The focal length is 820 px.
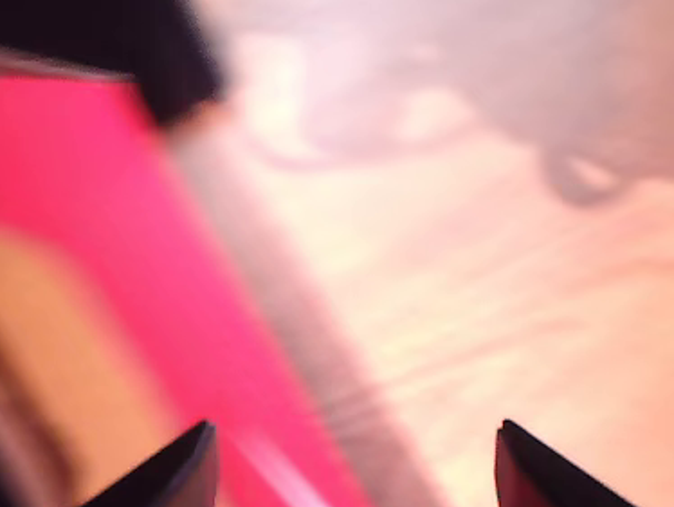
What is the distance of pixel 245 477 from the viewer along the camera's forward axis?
0.698 feet

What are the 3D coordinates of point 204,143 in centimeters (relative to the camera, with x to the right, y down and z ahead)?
(-4.5, -3.7, 27.8)

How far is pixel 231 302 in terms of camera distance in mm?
262

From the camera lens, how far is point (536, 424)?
10.36 inches

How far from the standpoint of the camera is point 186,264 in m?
0.247

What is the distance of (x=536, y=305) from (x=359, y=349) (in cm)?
5.9

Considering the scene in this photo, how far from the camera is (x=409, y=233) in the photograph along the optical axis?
26.6 centimetres

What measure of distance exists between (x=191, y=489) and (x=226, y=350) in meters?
0.129

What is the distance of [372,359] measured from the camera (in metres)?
0.272

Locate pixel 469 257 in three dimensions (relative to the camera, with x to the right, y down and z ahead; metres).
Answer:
(0.043, 0.001, 0.263)

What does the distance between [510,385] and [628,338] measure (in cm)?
3.9

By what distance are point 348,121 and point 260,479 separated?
0.118 metres

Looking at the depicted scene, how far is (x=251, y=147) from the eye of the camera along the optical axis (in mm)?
275

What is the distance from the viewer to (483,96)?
10.15 inches

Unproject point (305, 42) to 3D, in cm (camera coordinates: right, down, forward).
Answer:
(-1.0, -6.9, 26.8)

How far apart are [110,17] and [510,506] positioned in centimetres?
21.7

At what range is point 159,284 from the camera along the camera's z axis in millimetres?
224

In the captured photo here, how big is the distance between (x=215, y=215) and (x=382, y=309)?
65 millimetres
